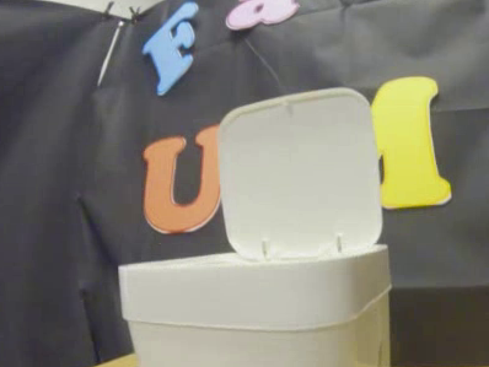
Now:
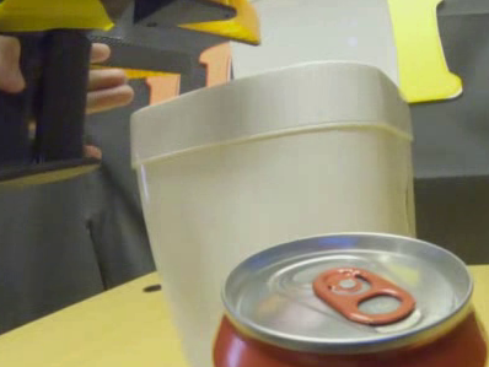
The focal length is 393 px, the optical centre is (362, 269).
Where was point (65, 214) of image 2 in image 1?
[60, 279]
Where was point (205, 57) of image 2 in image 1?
[201, 138]
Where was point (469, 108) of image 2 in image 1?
[457, 216]
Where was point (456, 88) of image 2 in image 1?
[445, 194]
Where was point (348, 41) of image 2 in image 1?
[333, 175]
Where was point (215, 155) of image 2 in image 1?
[198, 334]
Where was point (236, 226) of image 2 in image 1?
out of view
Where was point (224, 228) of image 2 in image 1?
out of view
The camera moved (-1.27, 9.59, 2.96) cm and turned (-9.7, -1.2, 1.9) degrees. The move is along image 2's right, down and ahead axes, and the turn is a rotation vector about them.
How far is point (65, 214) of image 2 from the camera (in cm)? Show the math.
Same point in image 1: (60, 279)
Lens distortion: too large to triangulate
Estimated depth ≈ 92.8 cm
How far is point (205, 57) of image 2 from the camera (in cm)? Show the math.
Same point in image 1: (201, 138)
Lens distortion: too large to triangulate
Estimated depth ≈ 79.5 cm
